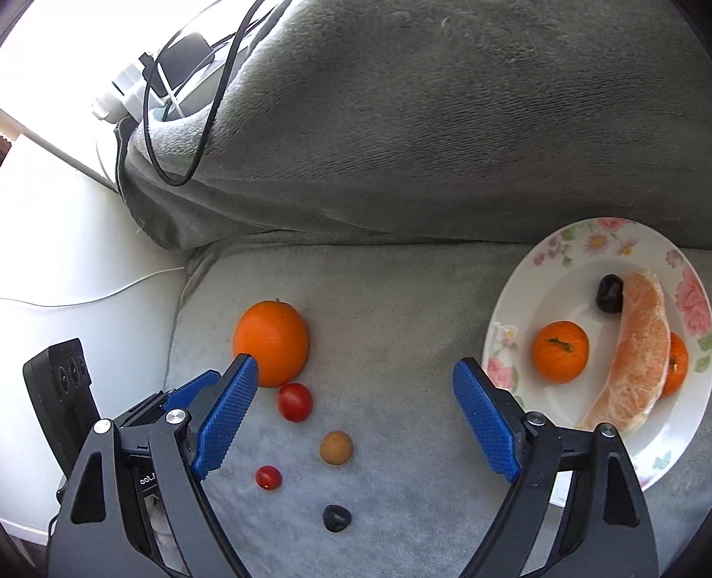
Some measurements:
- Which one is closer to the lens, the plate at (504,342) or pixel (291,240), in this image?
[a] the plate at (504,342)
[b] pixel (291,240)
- [a]
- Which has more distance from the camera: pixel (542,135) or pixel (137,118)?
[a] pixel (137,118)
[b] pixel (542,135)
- [a]
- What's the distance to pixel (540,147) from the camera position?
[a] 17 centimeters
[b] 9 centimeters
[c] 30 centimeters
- [b]
